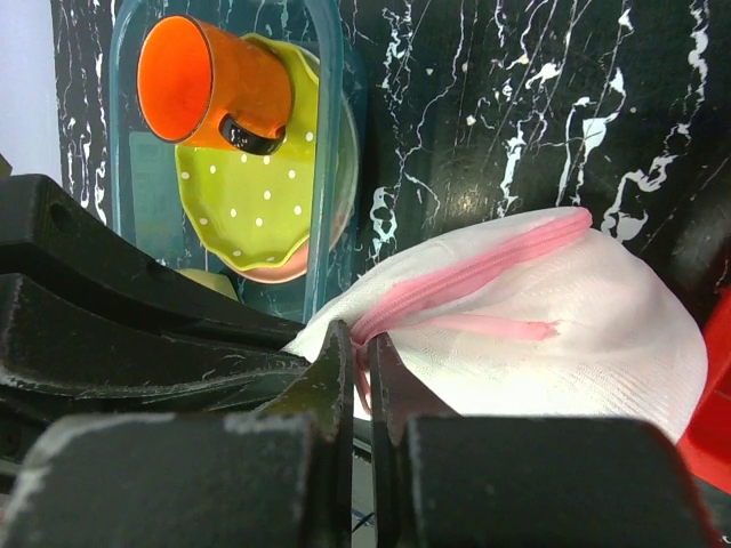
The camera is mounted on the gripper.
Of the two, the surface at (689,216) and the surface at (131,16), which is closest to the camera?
It's the surface at (689,216).
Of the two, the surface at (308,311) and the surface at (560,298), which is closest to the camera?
It's the surface at (560,298).
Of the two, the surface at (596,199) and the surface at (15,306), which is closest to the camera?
It's the surface at (15,306).
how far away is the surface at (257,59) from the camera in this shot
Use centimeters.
It's 33.4 centimeters away.
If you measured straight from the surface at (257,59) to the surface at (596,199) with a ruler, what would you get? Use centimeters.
My estimate is 26.0 centimeters.
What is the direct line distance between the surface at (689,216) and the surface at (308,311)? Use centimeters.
The distance is about 23.9 centimeters.
